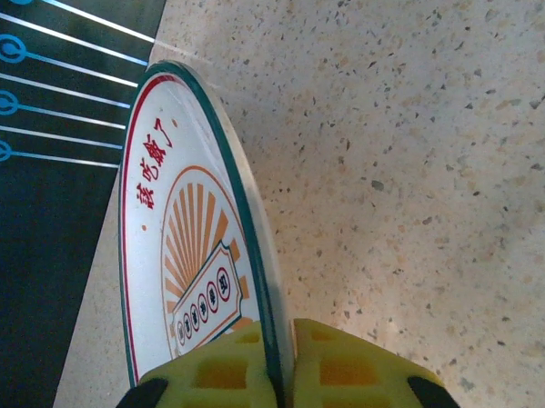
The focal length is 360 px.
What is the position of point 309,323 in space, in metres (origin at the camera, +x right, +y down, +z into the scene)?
(0.009, 0.029, 0.085)

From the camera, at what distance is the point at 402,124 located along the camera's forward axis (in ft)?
0.408

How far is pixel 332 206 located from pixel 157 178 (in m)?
0.096

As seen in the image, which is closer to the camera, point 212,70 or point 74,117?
point 212,70

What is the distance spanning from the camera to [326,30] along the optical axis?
15.1 centimetres

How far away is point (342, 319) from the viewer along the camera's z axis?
0.139 m

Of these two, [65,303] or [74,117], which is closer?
[74,117]

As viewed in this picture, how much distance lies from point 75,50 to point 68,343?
12.28 inches

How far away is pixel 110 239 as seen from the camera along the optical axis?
0.322m

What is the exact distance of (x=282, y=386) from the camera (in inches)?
2.42

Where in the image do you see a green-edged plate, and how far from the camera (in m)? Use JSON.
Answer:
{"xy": [184, 258], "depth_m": 0.172}

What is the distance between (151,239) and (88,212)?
151 mm

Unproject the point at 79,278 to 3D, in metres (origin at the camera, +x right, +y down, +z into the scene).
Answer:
(-0.192, 0.074, 0.356)

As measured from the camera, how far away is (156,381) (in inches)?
2.44

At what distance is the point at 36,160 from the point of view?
276 mm

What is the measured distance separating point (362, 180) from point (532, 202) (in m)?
0.055

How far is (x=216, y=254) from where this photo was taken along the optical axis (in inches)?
5.55

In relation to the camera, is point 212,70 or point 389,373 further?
point 212,70
